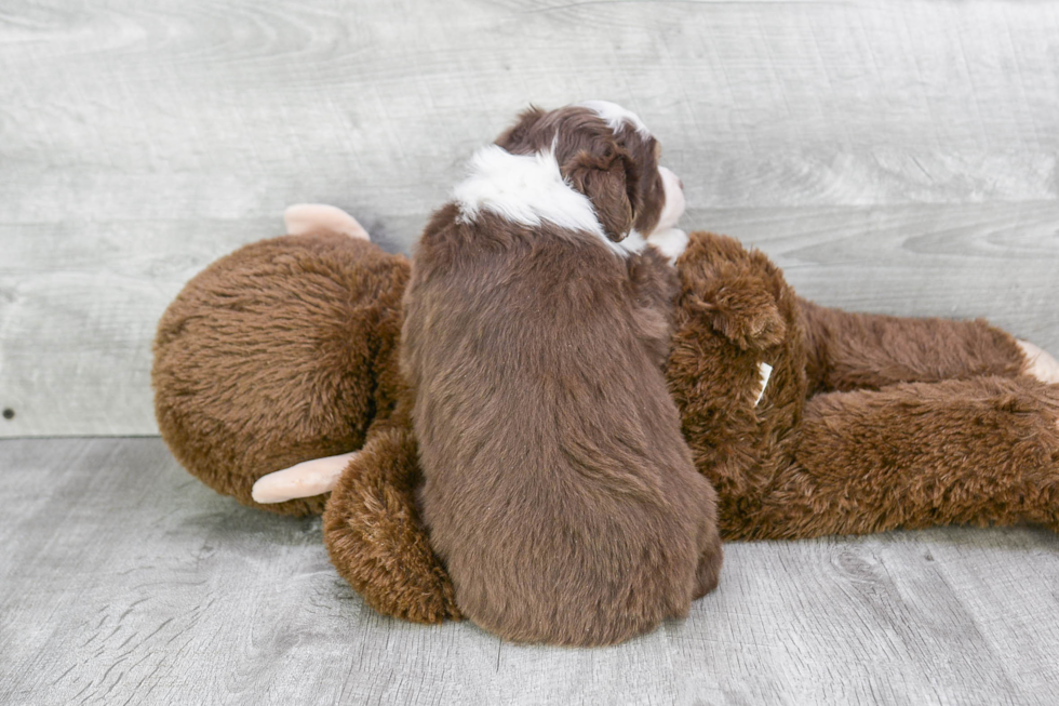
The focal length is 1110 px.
Query: Give me the direct distance from the point at (242, 400) to the brown puppy near (557, 387). Give it in centimeters. Roughly is fine.
Result: About 22 cm, straight-line.
Query: Do you think the point at (242, 400) or the point at (383, 225) is closer to the camera?
Result: The point at (242, 400) is nearer.
Query: which of the brown puppy near (557, 387) and the point at (941, 39) does the camera see from farther away
Result: The point at (941, 39) is further away.
Query: Judge whether the point at (744, 268) lies more than 100 cm away from the camera. Yes or no?
Result: no
Query: Report the point-to-point distance between the point at (941, 39) and the point at (744, 268). Give it in centimeters. Roughly is fine.
Result: About 24 cm, straight-line.
